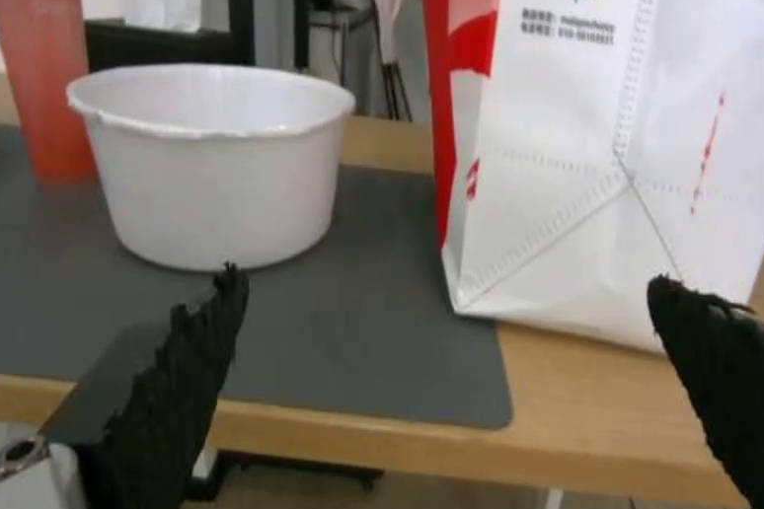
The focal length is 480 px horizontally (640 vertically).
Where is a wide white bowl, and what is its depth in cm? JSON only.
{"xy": [213, 159], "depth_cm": 33.4}
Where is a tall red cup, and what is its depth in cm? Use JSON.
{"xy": [32, 51], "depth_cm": 44.3}
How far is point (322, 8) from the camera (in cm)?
194.9
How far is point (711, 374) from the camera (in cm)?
9.7
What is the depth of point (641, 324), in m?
0.34
